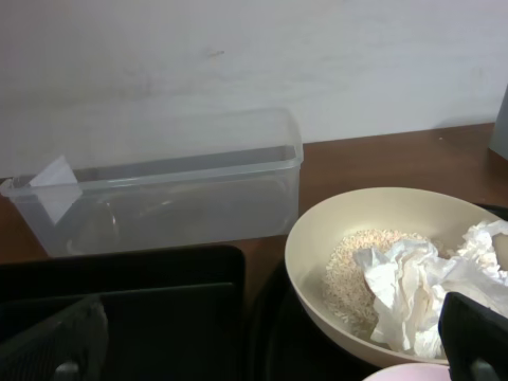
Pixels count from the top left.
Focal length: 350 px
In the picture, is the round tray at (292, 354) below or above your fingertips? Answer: below
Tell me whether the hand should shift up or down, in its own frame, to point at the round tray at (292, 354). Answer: down
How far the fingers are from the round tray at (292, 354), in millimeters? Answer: 197
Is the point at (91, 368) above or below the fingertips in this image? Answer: below
